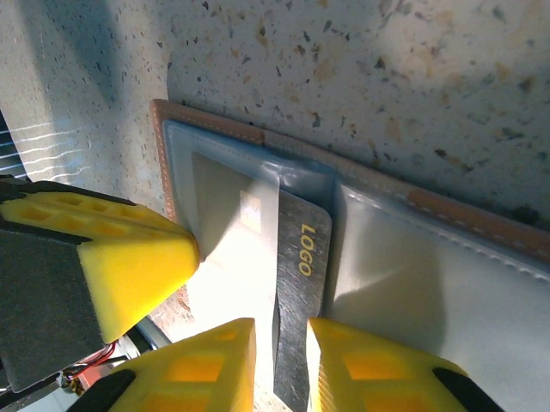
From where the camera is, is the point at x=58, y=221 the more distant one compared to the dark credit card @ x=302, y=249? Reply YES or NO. YES
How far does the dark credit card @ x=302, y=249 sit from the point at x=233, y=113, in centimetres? 4.6
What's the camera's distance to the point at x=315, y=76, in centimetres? 7.6
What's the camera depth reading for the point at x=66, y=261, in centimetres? 9.7
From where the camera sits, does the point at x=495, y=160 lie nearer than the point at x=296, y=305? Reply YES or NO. YES
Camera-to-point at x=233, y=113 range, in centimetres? 10.1
